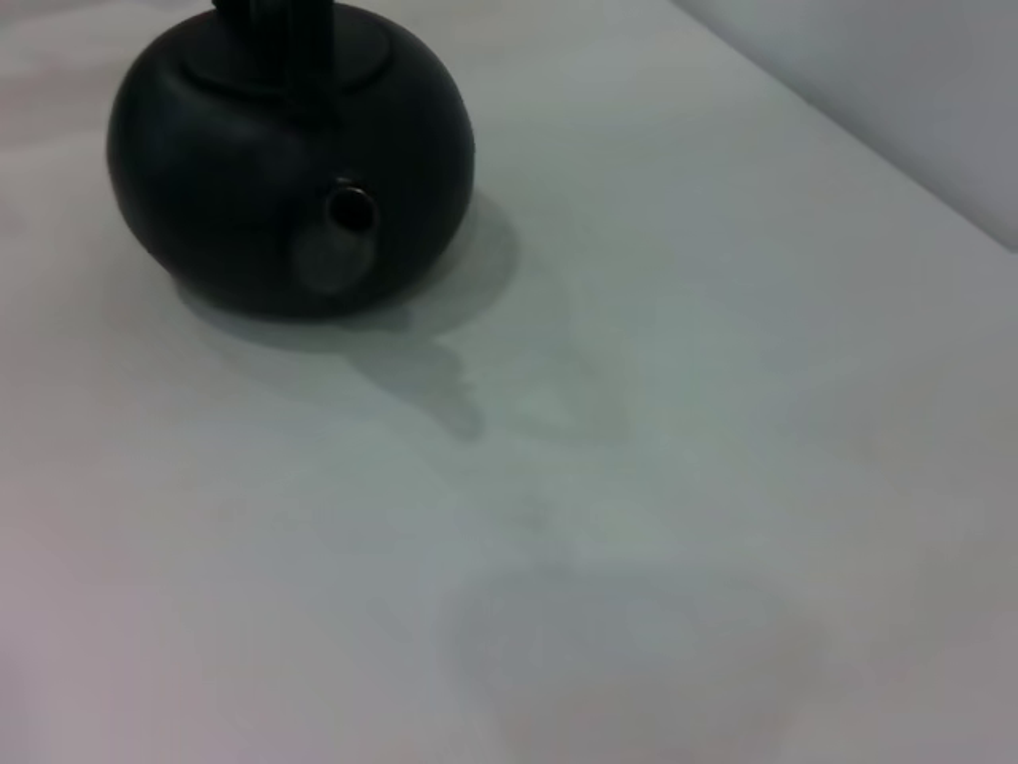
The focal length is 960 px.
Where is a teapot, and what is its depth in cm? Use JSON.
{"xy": [287, 158], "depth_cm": 29.8}
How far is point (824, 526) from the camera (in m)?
0.303
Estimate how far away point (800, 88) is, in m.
0.484
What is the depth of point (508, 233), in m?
0.405
